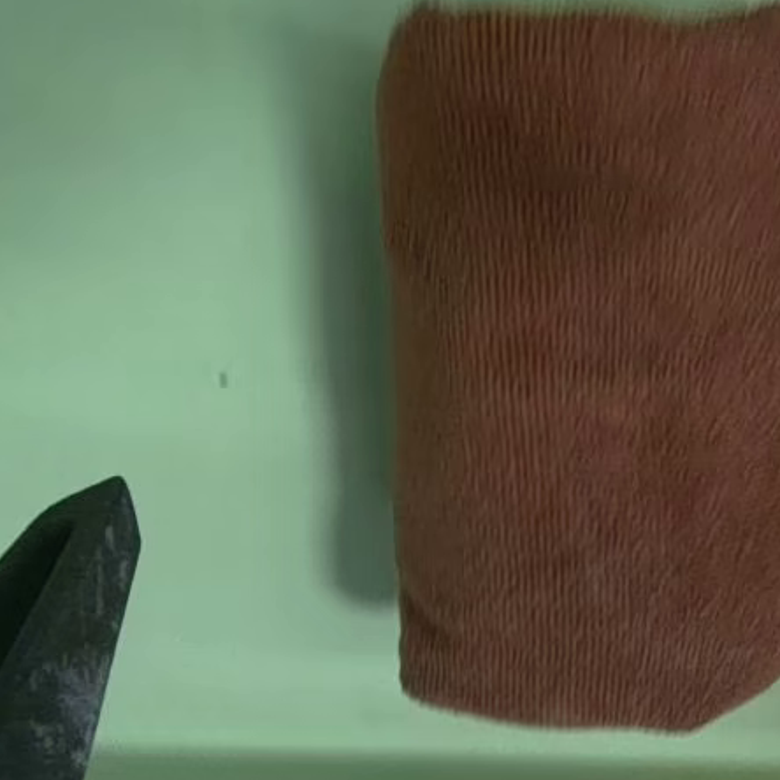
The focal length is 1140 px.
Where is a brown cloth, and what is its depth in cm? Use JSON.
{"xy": [615, 150], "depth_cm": 16.5}
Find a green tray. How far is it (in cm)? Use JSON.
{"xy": [21, 285], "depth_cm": 20.1}
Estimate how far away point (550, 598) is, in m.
0.196
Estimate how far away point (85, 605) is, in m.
0.106
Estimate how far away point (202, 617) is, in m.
0.233
